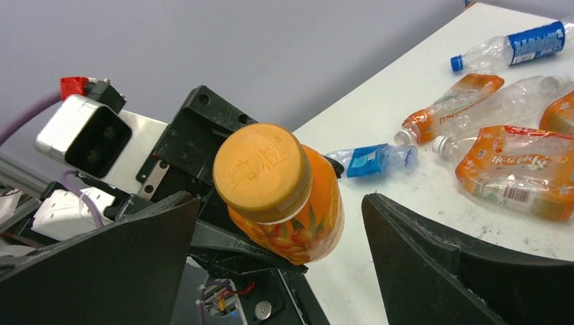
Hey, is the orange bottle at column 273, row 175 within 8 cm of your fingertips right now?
yep

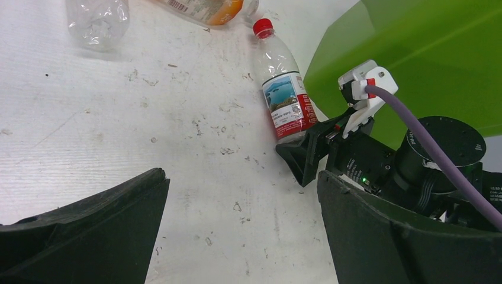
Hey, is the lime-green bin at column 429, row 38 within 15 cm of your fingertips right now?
nope

